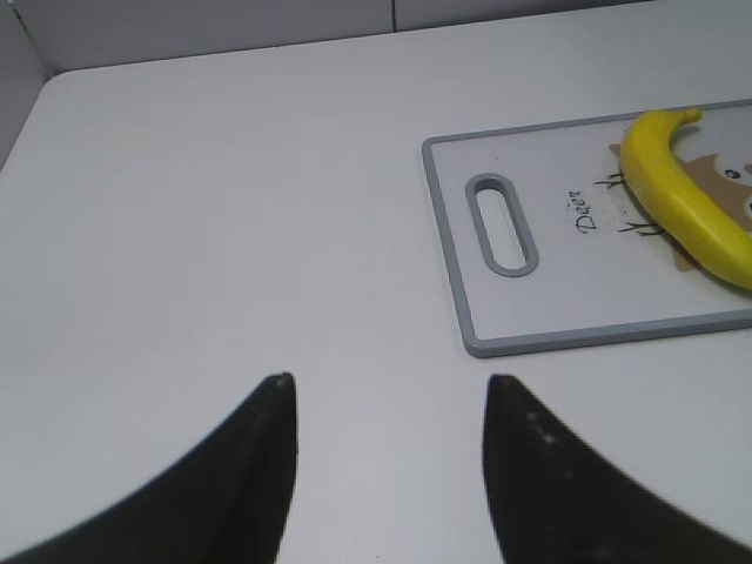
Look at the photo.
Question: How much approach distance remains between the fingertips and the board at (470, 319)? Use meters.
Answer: 0.256 meters

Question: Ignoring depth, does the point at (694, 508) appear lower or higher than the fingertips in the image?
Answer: lower

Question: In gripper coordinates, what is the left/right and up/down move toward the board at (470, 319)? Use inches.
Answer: right by 2.3 inches, then down by 4.0 inches

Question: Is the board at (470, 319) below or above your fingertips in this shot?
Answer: above

